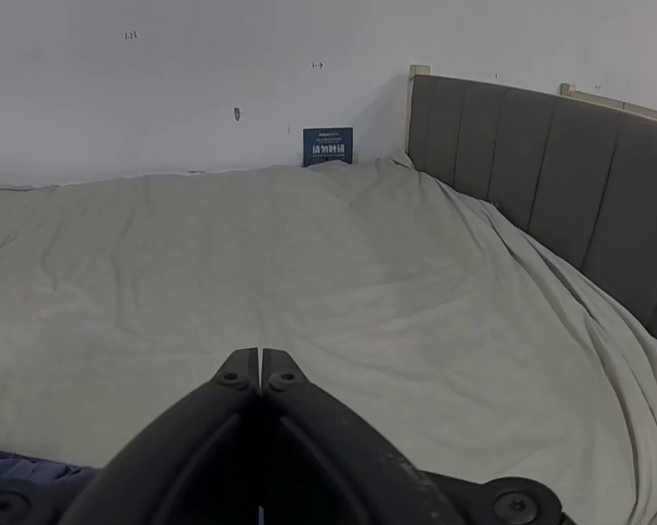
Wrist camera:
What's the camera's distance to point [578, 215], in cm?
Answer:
The camera is 55 cm from point [578, 215].
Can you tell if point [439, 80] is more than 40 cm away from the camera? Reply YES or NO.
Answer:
YES
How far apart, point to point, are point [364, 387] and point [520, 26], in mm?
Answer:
Roughly 1508 mm in a straight line.
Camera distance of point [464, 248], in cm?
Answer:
Roughly 67 cm from the viewpoint.
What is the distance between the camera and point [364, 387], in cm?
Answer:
It's about 42 cm away.
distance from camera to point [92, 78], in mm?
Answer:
About 906 mm from the camera.
